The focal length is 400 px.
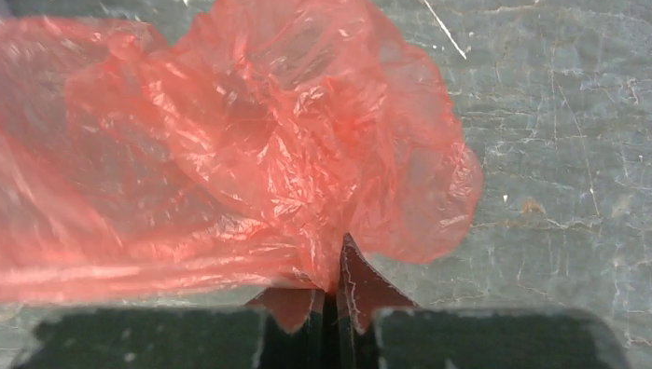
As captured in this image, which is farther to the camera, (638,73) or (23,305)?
(638,73)

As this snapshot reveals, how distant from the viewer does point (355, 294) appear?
8.5cm

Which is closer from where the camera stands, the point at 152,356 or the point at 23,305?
the point at 152,356

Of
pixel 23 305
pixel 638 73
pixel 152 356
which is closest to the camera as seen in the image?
pixel 152 356

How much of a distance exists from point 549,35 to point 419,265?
229 mm

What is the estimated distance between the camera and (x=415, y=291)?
0.993 feet

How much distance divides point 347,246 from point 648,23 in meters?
0.391

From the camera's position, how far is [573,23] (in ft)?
1.131

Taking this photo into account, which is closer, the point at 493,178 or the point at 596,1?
the point at 493,178

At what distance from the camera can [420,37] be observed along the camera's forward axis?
34.0 cm

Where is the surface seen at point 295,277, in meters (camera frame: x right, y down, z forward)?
(-0.007, 0.022, 0.096)

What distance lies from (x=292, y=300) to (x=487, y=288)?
26.4 centimetres

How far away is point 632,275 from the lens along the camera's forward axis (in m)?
0.307

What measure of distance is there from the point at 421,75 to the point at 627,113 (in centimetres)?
17.8

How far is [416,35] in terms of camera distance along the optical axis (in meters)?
0.340

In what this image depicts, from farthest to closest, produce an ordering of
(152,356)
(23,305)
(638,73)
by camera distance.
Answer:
1. (638,73)
2. (23,305)
3. (152,356)

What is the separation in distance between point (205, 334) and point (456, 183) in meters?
0.305

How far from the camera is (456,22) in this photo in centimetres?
34.3

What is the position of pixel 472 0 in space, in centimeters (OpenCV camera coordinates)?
(12.7, -16.0, 34.7)

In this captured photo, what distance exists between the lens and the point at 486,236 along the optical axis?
311 mm

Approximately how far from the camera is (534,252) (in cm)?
30.9

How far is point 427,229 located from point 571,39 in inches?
8.34

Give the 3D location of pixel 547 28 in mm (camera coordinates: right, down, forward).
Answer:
(192, -135, 343)
